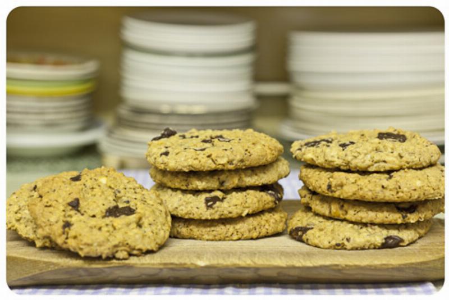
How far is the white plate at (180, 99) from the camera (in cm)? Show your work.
Endpoints: (122, 99), (254, 103)
Real span ≈ 10.2 cm
Span in pixels = √((254 - 122)² + (103 - 99)²) = 132 px
Focal length ≈ 1160 px
Depth = focal length · real span / span in pixels = 1160 · 10.2 / 132 = 89.6 cm
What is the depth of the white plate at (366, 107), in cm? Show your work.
Endpoints: (290, 105), (444, 106)
Real span ≈ 11.7 cm
Span in pixels = √((444 - 290)² + (106 - 105)²) = 154 px
Depth = focal length · real span / span in pixels = 1160 · 11.7 / 154 = 88.1 cm
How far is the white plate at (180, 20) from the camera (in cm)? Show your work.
Endpoints: (121, 22), (254, 22)
Real span ≈ 10.5 cm
Span in pixels = 254 - 121 = 133 px
Depth = focal length · real span / span in pixels = 1160 · 10.5 / 133 = 91.6 cm
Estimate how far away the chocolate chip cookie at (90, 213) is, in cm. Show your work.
Endpoints: (28, 209), (171, 217)
Real span ≈ 7.9 cm
Span in pixels = √((171 - 28)² + (217 - 209)²) = 143 px
Depth = focal length · real span / span in pixels = 1160 · 7.9 / 143 = 64.1 cm
